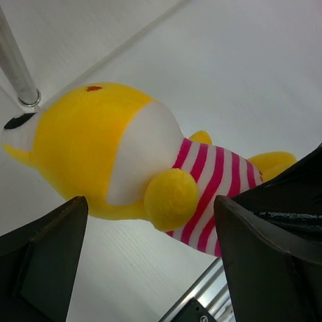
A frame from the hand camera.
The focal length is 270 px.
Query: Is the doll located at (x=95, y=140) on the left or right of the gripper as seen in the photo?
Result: Left.
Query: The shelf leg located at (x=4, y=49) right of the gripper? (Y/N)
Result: N.
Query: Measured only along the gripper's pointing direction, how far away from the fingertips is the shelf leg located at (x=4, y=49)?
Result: 14.5 centimeters.
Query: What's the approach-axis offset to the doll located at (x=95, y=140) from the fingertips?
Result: 3.1 centimeters.
